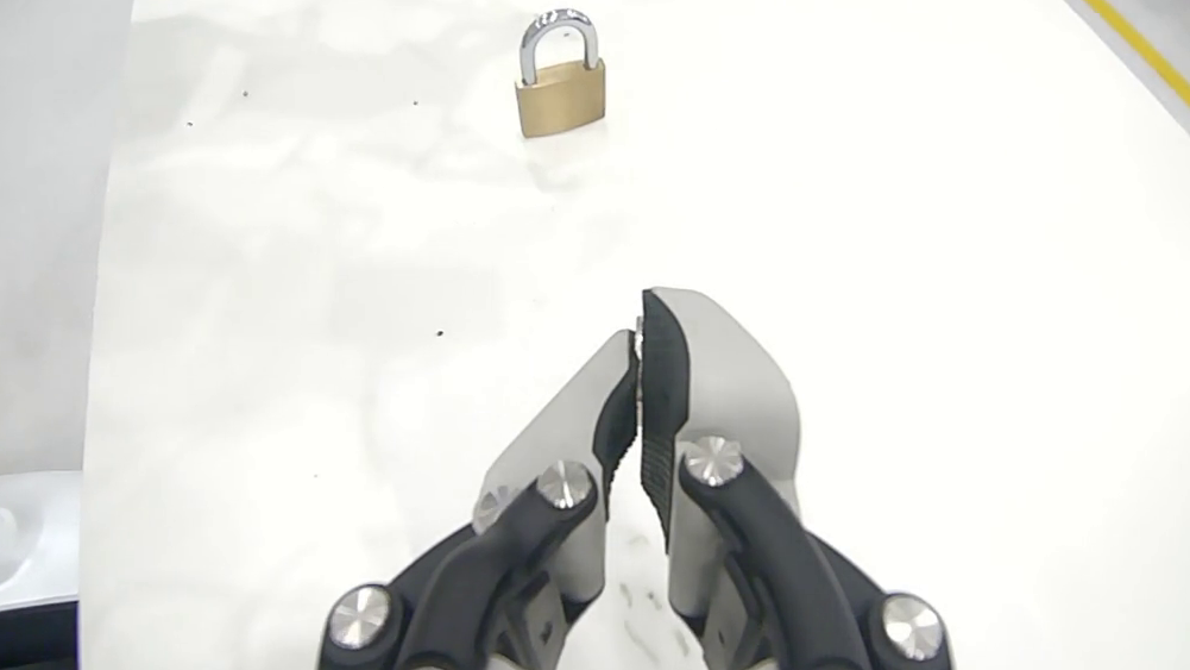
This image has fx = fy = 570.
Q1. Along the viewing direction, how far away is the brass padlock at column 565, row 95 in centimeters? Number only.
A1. 27.6

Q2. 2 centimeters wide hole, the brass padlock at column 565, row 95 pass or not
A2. No

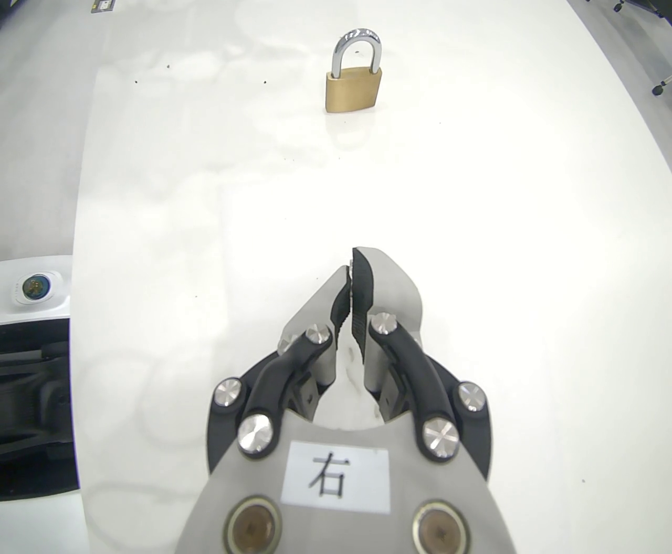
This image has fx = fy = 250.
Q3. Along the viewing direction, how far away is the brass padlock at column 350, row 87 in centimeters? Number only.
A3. 19.8

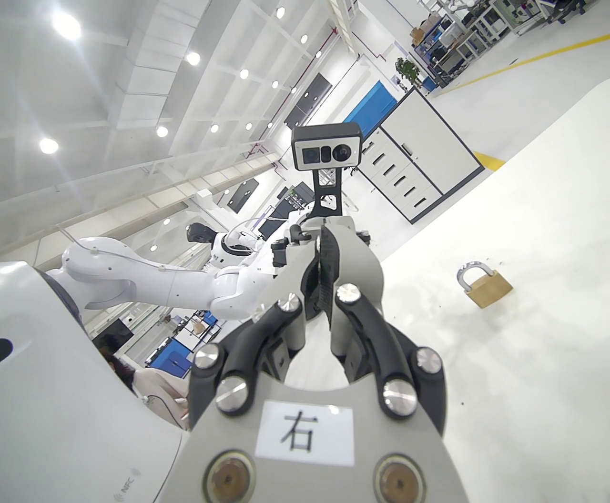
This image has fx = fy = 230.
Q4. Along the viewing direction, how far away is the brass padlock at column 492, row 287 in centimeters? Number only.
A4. 26.7

